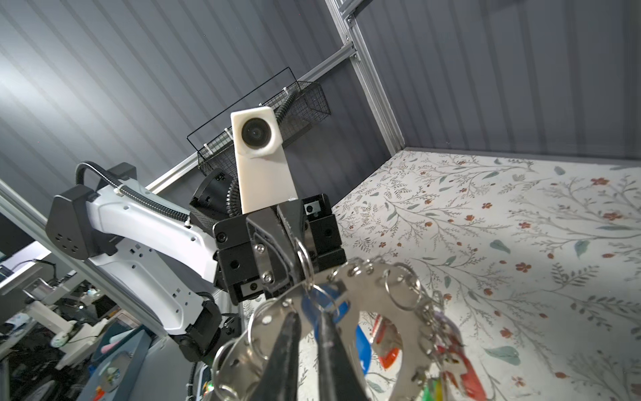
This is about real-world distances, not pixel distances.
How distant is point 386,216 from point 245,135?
495 mm

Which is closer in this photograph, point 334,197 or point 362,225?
point 362,225

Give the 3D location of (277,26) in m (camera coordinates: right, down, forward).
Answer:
(-0.092, -0.475, 0.676)

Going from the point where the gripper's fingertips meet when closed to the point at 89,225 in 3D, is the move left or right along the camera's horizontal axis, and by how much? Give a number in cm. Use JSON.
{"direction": "left", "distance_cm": 30.1}

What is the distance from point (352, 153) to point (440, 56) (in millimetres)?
377

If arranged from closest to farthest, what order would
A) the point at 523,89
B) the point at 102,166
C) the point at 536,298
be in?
the point at 536,298
the point at 523,89
the point at 102,166

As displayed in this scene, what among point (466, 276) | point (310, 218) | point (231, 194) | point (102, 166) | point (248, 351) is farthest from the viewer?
point (102, 166)

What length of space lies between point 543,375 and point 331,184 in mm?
660

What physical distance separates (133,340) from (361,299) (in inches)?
38.47

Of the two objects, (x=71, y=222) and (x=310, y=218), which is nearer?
(x=310, y=218)

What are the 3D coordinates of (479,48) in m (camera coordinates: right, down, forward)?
(0.357, -0.287, 0.469)

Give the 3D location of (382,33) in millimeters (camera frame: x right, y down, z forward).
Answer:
(214, -438, 650)

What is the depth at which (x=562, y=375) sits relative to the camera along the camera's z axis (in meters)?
0.234

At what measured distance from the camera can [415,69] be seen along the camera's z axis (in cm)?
62.9

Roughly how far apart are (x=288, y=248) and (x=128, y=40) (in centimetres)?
75.5

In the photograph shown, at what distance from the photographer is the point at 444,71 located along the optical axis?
0.560 m

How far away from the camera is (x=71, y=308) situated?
99.5cm

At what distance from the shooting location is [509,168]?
47.6 cm

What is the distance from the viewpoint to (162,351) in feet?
2.200

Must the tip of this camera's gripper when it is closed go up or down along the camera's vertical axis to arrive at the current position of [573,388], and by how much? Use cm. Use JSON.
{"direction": "down", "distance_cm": 12.9}

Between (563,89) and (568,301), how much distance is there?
0.347 metres

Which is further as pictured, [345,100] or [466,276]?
[345,100]

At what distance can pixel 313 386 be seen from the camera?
361 millimetres

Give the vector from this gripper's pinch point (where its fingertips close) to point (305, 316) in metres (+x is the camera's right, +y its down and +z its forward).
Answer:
(0.000, -0.002, 0.001)

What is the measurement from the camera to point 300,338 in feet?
0.287

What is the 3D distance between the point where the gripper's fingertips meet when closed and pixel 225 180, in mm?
199

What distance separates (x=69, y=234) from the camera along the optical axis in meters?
0.314
